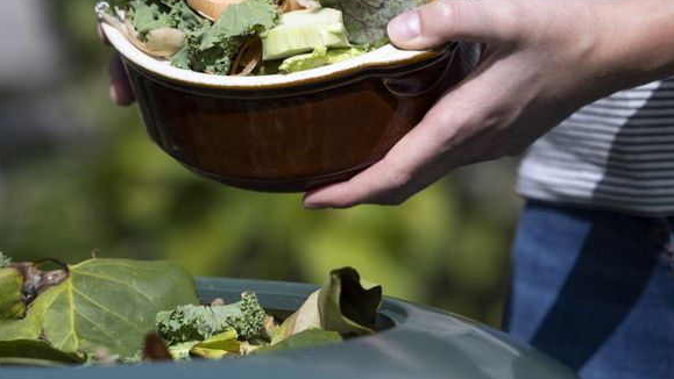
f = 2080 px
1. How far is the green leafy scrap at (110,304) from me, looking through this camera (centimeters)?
The depth is 111.3cm.
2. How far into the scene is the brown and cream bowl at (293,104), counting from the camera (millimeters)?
Looks like 1120mm.
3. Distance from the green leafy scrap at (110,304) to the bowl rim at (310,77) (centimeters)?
roughly 16.2cm
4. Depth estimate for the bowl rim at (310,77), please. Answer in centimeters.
Estimated at 110.3cm.
